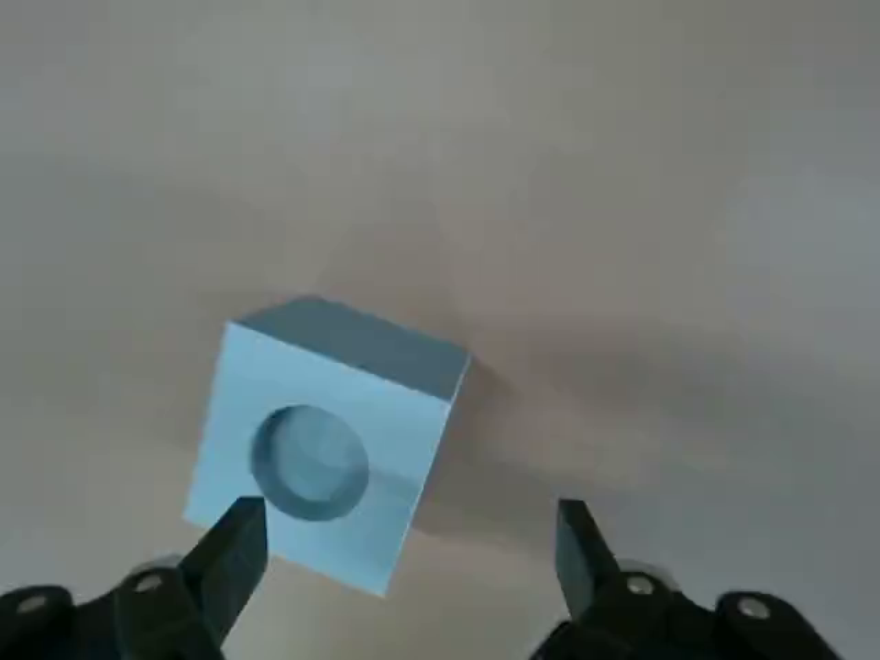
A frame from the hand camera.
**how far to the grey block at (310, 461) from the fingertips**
The fingertips are 8.2 centimeters from the grey block at (310, 461).

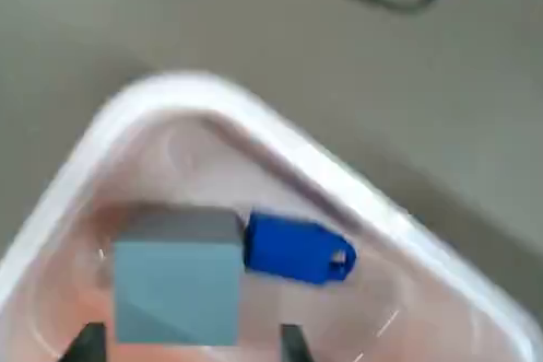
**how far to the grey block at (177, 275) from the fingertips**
The fingertips are 12.4 centimeters from the grey block at (177, 275).

